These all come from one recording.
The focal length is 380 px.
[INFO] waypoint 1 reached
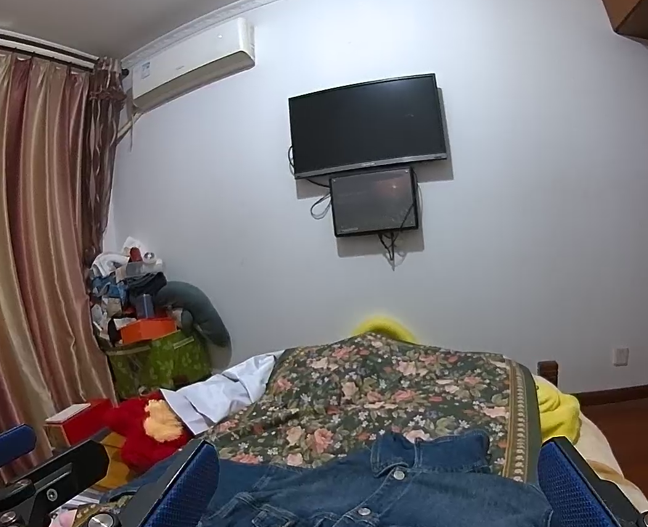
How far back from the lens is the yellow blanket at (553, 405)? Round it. Approx. 0.6 m.
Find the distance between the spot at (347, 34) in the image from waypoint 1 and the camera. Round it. Approx. 1.8 m.
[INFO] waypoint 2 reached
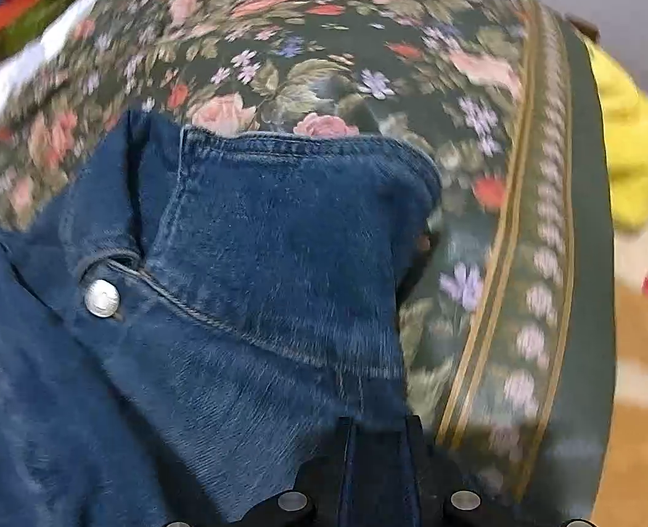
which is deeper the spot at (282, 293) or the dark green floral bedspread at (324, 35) The dark green floral bedspread at (324, 35).
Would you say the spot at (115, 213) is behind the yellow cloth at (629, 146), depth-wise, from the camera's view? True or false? False.
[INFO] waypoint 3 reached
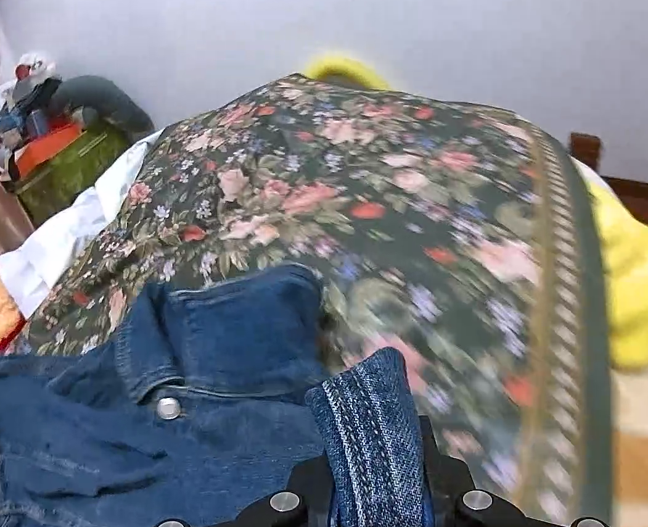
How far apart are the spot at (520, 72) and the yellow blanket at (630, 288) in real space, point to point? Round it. Approx. 1.2 m.
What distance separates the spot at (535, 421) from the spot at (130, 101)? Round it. Approx. 1.8 m.
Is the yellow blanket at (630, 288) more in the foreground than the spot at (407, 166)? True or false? True.
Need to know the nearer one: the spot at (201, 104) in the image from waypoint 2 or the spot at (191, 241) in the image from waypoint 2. The spot at (191, 241) in the image from waypoint 2.
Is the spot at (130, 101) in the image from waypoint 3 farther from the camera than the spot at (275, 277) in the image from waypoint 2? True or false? True.
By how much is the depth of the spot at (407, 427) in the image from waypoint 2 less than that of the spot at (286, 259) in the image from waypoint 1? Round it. 1.9 m.
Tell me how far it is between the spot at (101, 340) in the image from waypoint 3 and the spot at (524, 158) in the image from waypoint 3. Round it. Approx. 0.5 m.
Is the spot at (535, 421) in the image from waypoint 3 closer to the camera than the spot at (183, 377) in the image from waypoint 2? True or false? False.
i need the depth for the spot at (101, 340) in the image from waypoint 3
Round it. Approx. 0.4 m.
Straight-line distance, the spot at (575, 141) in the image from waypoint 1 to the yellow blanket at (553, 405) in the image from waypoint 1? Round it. Approx. 1.5 m.
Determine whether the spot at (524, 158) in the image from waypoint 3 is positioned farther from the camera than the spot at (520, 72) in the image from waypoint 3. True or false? False.
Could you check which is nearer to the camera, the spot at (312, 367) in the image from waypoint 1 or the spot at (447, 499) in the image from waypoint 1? The spot at (447, 499) in the image from waypoint 1.
